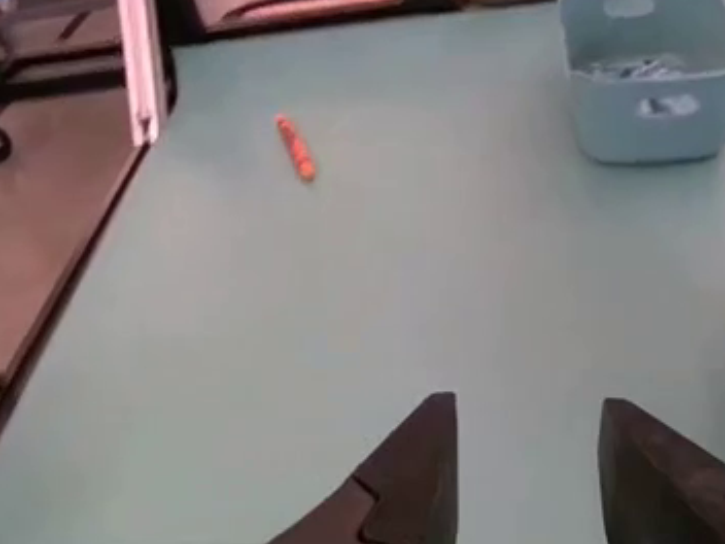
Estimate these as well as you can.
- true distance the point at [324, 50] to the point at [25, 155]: 229.4 cm
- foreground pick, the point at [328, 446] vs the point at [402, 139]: the point at [328, 446]
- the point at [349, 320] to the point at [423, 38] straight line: 32.7 cm
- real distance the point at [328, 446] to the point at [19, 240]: 211.6 cm
